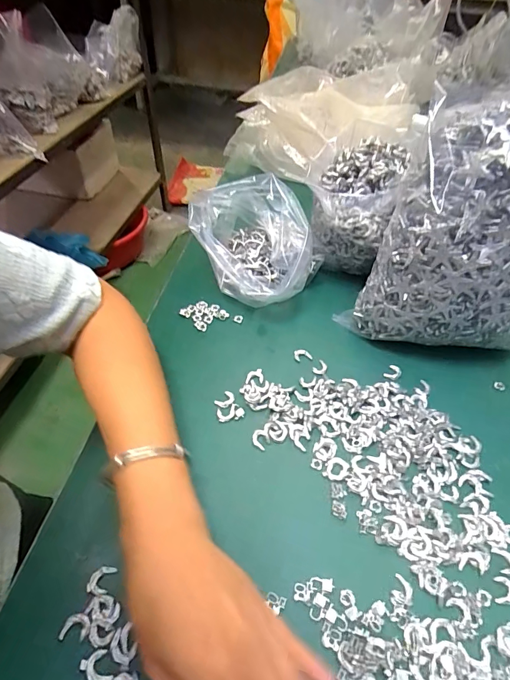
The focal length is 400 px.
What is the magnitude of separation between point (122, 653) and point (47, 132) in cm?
121.5

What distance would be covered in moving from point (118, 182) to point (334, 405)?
5.221ft

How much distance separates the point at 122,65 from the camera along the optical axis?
1.34 metres

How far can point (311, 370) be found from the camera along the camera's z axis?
16.58 inches

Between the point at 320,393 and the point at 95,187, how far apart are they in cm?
151.7

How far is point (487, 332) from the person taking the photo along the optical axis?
0.39 meters

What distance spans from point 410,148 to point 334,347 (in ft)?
0.80

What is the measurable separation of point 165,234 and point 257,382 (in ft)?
5.09

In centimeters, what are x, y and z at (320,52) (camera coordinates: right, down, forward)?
(17.1, -74.6, 103.5)

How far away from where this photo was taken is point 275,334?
0.46 m

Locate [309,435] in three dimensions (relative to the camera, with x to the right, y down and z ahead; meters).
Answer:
(0.050, 0.088, 0.367)

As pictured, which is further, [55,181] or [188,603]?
[55,181]

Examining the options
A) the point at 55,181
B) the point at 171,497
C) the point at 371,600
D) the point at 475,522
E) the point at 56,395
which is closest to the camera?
the point at 171,497

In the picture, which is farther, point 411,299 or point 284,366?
point 284,366

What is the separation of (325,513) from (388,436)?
95mm

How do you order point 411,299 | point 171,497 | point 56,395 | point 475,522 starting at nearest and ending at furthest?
point 171,497 → point 475,522 → point 411,299 → point 56,395

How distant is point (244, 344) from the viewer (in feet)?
1.46

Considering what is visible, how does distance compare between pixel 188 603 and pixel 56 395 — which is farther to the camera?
pixel 56 395

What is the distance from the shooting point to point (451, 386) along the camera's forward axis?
0.41 meters

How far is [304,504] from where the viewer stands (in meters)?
0.33

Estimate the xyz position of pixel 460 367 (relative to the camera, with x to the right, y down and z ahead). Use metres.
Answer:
(0.225, 0.031, 0.436)

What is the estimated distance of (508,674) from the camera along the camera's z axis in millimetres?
259

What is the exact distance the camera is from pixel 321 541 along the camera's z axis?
1.015 ft
